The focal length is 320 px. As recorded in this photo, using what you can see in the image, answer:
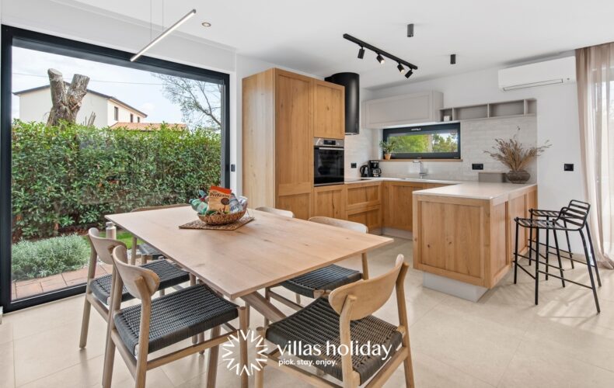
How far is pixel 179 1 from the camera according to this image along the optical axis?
254 centimetres

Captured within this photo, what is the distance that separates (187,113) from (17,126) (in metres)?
1.45

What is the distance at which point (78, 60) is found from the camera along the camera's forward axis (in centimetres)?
282

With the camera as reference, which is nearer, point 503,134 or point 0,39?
point 0,39

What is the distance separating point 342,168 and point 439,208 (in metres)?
1.77

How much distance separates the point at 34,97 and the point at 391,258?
12.6 feet

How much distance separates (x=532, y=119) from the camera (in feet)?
13.4

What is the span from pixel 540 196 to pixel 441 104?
1844 mm

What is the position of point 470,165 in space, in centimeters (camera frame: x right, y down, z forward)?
(239, -41, 468)

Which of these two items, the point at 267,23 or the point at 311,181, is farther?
the point at 311,181

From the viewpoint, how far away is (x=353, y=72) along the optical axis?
15.1 ft

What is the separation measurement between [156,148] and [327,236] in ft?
7.99

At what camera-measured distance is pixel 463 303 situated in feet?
8.78

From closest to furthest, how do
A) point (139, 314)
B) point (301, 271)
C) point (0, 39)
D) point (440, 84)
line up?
point (301, 271), point (139, 314), point (0, 39), point (440, 84)

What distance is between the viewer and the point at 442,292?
291 centimetres

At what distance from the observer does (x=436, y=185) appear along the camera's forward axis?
4426 mm

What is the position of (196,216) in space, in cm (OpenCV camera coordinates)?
(-79, 16, 228)

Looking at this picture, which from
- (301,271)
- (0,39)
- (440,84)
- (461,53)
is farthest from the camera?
(440,84)

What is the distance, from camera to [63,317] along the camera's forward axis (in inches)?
97.3

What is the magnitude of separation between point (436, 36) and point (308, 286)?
2.94 m

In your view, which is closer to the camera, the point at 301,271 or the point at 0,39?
the point at 301,271

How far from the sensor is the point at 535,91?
4023 mm

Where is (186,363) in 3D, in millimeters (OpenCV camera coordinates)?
(-722, 1015, 1912)
